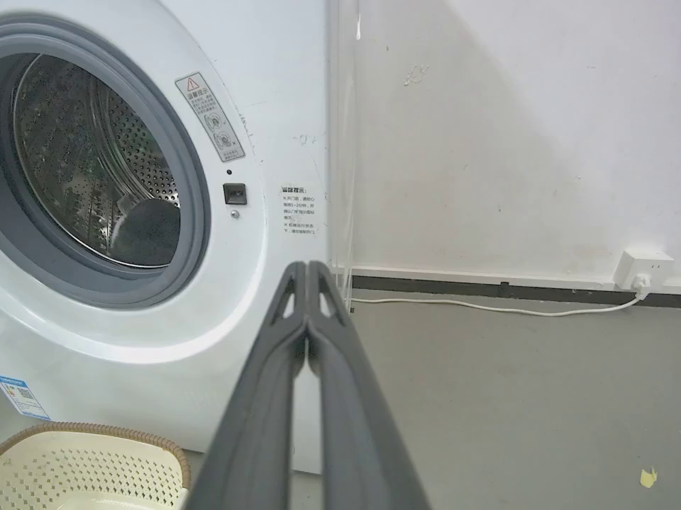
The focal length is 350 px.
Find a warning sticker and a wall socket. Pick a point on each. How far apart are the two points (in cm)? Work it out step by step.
Warning sticker: at (191, 83), depth: about 30.3 cm
Wall socket: at (649, 263), depth: about 76.2 cm
Offset in the image plane: about 91.3 cm
Depth offset = 76.2 - 30.3 = 45.9 cm
Total distance = sqrt(offset in the image plane^2 + depth offset^2) = sqrt(91.3^2 + 45.9^2) = 102.2 cm
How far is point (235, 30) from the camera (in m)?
0.26
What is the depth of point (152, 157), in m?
0.59
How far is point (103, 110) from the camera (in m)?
0.52
